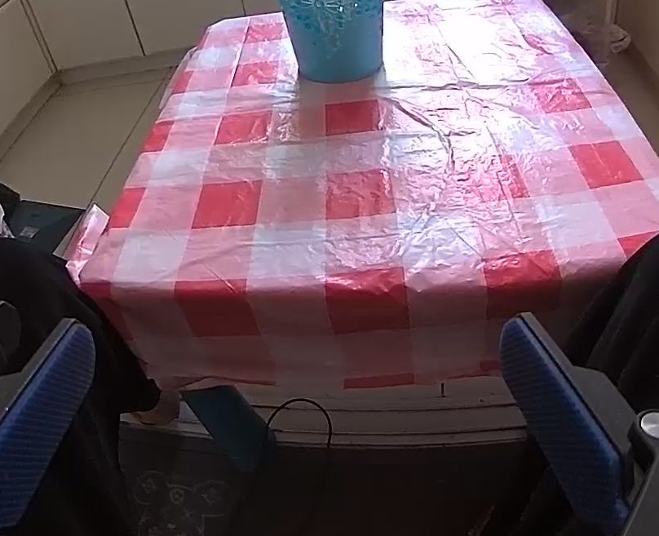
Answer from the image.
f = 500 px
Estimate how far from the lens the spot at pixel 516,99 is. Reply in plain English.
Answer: The spot at pixel 516,99 sits 471 millimeters from the camera.
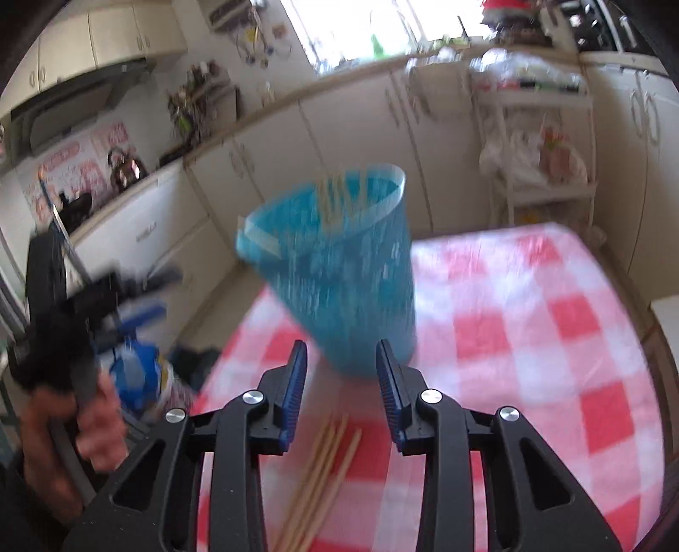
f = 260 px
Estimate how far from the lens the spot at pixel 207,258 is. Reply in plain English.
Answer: The spot at pixel 207,258 sits 1317 millimeters from the camera.
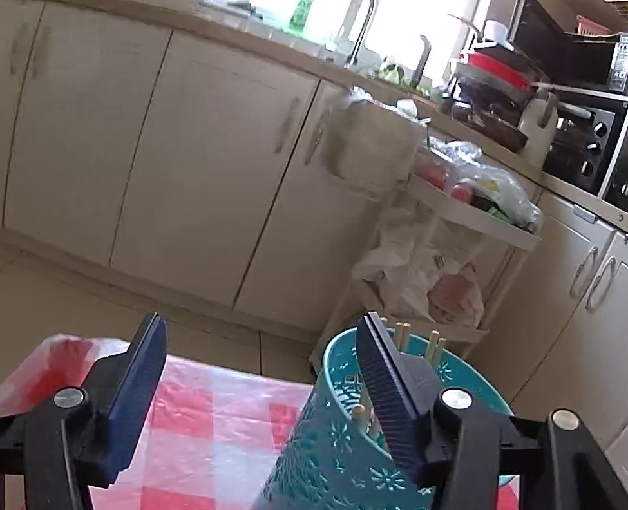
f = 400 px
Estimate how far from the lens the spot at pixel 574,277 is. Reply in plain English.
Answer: The spot at pixel 574,277 sits 903 millimeters from the camera.
